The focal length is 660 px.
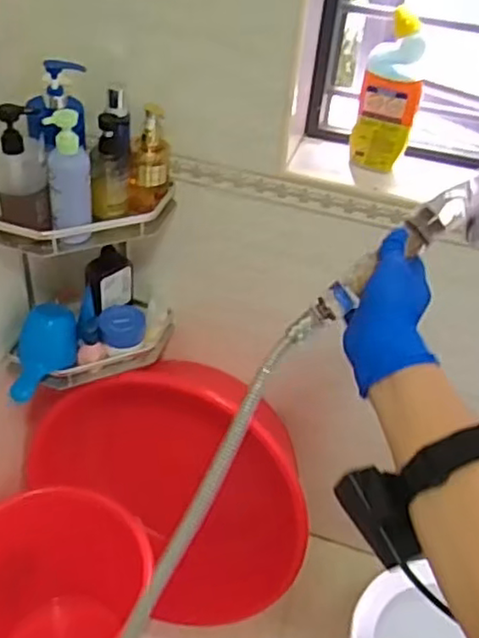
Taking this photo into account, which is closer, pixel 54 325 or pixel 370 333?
pixel 370 333

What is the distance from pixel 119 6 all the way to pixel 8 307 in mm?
532

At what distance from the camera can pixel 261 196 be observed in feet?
3.600

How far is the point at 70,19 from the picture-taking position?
0.955 metres

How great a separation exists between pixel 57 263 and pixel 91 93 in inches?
15.01

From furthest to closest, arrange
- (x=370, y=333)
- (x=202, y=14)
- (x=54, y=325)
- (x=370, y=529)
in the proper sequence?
(x=54, y=325), (x=202, y=14), (x=370, y=333), (x=370, y=529)

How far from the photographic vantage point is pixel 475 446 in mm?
414

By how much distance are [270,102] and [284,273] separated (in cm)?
31.8

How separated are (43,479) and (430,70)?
1.157 m

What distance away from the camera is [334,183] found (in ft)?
3.325

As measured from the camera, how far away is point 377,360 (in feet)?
1.613

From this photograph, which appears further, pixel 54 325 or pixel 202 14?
pixel 54 325

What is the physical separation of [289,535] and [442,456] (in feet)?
2.665

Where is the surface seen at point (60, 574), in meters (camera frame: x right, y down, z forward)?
(-0.345, 0.491, 1.270)

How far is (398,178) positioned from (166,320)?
0.494 metres

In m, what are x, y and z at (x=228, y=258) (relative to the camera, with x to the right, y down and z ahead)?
(-0.021, -0.113, 1.235)

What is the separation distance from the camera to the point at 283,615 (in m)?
1.418

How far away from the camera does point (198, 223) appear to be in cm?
121.5

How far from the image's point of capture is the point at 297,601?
1411 mm

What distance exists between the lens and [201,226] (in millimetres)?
1219

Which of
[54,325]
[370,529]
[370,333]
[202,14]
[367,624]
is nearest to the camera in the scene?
[370,529]

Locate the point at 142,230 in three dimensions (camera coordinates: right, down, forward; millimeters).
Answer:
(-154, -140, 1043)
